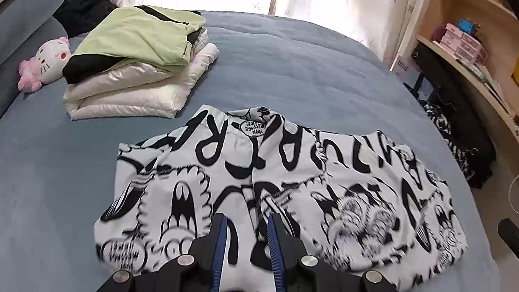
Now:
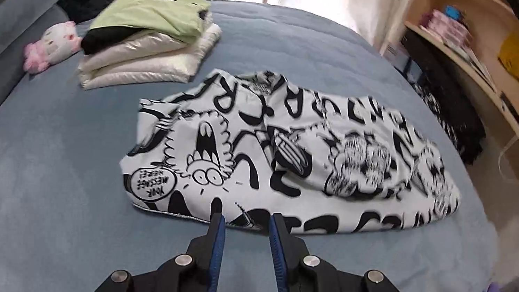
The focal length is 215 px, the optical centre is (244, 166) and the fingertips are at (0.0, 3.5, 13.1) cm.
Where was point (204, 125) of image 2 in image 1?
[181, 185]
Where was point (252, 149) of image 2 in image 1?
[236, 211]
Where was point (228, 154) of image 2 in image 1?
[208, 219]
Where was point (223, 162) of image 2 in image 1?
[201, 229]
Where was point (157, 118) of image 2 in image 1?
[135, 169]
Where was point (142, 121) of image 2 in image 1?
[119, 172]
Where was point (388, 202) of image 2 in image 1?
[385, 268]
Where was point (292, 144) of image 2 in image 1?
[279, 210]
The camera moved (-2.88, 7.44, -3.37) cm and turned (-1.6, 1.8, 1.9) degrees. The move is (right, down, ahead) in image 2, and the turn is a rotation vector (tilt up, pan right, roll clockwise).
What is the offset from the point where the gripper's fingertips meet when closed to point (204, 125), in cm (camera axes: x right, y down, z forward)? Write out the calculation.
Match in image 1: (181, 185)
Lens distortion: small
Corrected for the turn = (181, 185) rotated by (1.6, -1.8, -1.9) degrees = (174, 181)
Parallax in y = 181 - 125 = 56 px
Pixels from centre = 181 - 166 = 15 px
Depth = (focal length * move down - pixels from centre * move ahead) / parallax = (215 * 7.44 - 15 * (-3.37)) / 56 = (1599.6 - (-50.55)) / 56 = 1650.15 / 56 = 29.5 cm
Right of the camera: about -5.5 cm
Down from the camera: about -5.8 cm
Offset = (right, down, depth) - fingertips = (-5.5, -5.8, 29.5) - (0.0, 3.5, 13.1) = (-5.5, -9.3, 16.4) cm
Would the fingertips close on that exact spot? no
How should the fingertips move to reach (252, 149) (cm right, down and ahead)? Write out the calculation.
Match in image 1: (236, 211)
Lens distortion: small
Corrected for the turn = (236, 211) rotated by (1.6, -1.8, -1.9) degrees = (231, 205)
Parallax in y = 205 - 149 = 56 px
Pixels from centre = 205 - 166 = 39 px
Depth = (focal length * move down - pixels from centre * move ahead) / parallax = (215 * 7.44 - 39 * (-3.37)) / 56 = (1599.6 - (-131.43)) / 56 = 1731.03 / 56 = 30.9 cm
Right of the camera = (x - centre x) * depth / focal length = (252 - 244) * 30.9 / 215 = 1.1 cm
Down from the camera = (y - centre y) * depth / focal length = (149 - 166) * 30.9 / 215 = -2.4 cm
Offset = (right, down, depth) - fingertips = (1.1, -2.4, 30.9) - (0.0, 3.5, 13.1) = (1.1, -5.9, 17.8) cm
Would the fingertips close on that exact spot? no
